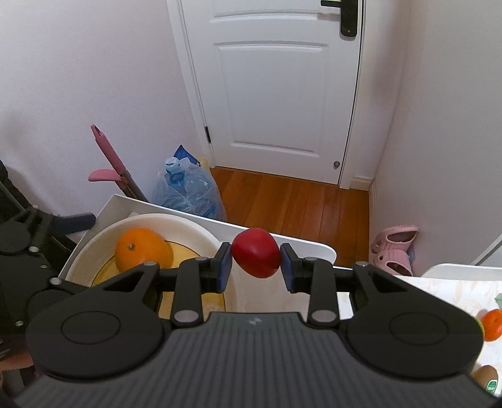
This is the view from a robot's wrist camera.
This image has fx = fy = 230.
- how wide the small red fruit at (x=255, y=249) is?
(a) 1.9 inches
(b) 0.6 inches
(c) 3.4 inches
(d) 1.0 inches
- (d)
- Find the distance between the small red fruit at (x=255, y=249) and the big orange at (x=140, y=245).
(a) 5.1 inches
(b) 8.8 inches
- (a)
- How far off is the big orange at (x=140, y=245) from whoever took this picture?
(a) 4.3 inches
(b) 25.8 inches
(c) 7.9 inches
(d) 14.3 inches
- (c)
